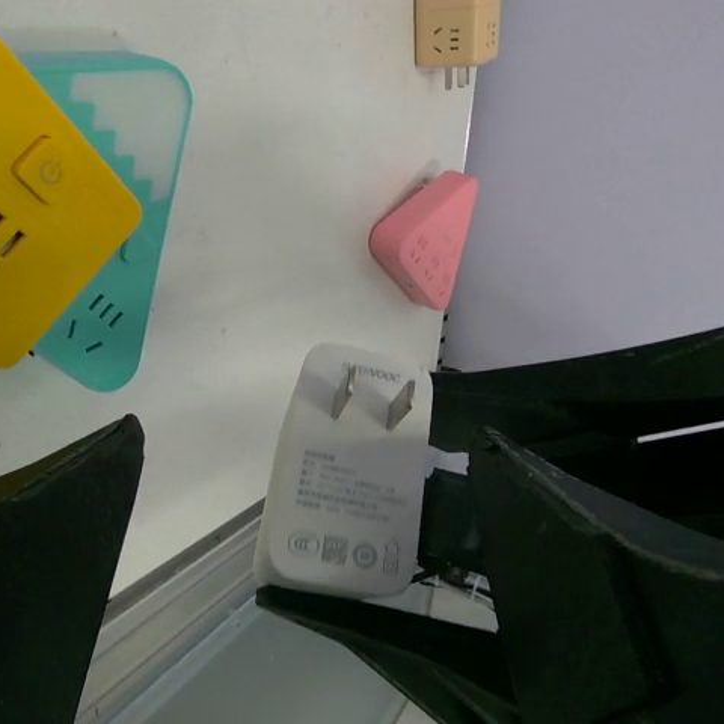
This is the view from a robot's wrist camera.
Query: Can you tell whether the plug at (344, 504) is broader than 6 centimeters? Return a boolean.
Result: false
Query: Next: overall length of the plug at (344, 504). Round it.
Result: about 5 centimeters
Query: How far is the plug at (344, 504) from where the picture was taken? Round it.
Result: about 12 centimeters
